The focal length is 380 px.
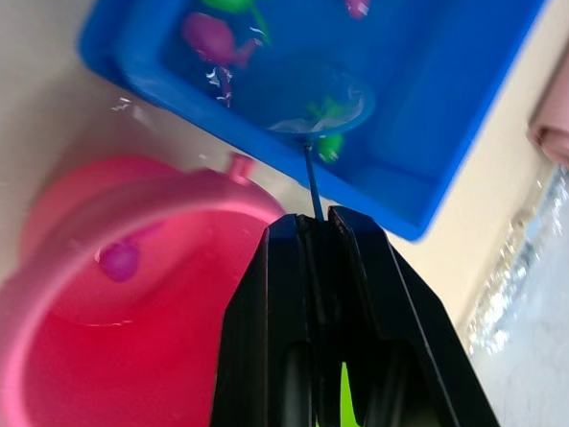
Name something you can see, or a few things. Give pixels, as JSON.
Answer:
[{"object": "green fish", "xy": [324, 109]}]

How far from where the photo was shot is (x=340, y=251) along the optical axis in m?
0.074

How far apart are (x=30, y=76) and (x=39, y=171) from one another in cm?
4.0

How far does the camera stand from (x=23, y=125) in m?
0.160

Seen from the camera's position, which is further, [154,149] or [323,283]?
[154,149]

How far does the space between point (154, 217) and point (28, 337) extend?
0.146ft

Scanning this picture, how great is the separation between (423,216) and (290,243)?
0.531 feet

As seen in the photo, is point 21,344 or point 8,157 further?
point 8,157

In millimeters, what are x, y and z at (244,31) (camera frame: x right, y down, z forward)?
(-20, -89, 180)

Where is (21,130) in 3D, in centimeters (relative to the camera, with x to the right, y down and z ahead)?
(-11.3, -3.6, 16.0)

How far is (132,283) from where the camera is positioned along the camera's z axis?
187 millimetres

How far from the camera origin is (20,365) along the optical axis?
0.101 meters

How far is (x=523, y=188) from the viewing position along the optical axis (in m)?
0.436

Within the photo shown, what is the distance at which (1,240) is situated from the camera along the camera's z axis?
0.548 ft

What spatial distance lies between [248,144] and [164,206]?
0.041m

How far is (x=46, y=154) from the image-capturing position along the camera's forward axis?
0.167 metres

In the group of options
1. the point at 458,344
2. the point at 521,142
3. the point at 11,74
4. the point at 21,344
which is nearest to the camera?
the point at 458,344

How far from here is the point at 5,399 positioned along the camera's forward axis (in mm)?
101
